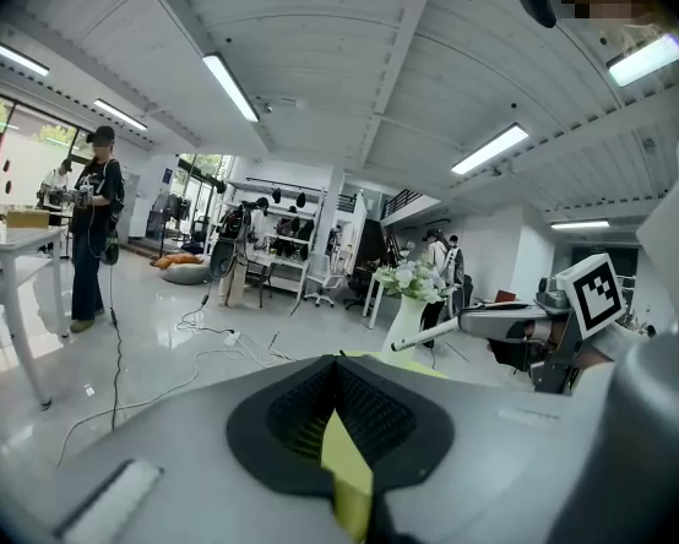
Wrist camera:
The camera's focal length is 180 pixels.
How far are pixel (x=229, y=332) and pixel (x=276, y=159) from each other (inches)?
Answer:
135.1
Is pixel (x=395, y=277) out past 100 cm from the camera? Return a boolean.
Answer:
false
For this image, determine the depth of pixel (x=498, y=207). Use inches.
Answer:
130.4
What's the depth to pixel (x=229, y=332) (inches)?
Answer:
60.1
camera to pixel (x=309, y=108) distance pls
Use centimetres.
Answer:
202.5
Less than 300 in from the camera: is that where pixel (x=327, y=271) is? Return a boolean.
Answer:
true
